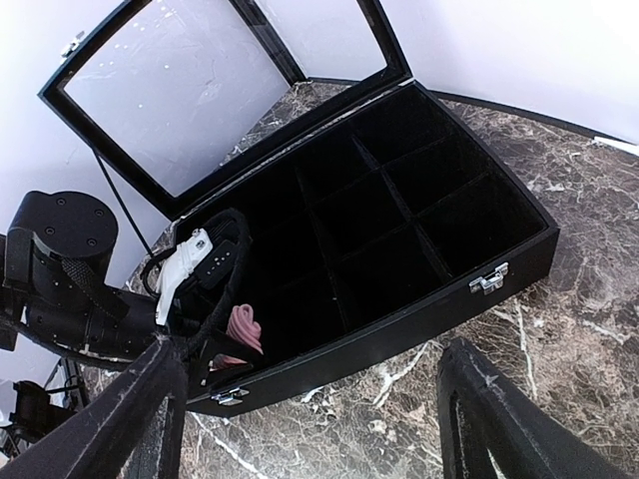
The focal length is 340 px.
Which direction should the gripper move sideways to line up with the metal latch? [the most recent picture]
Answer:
right
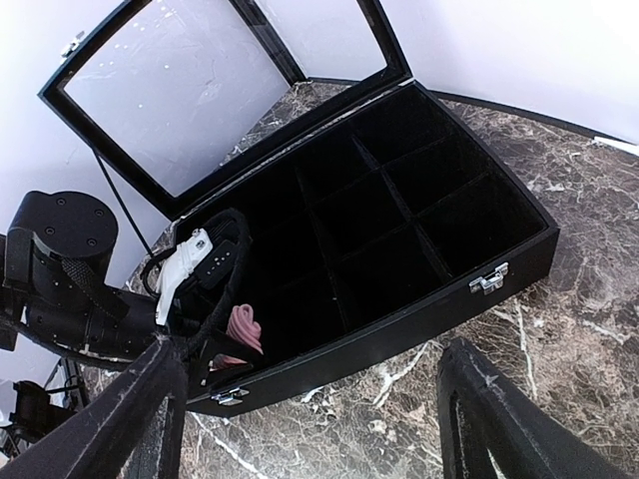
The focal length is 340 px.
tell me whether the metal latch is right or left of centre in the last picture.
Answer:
right
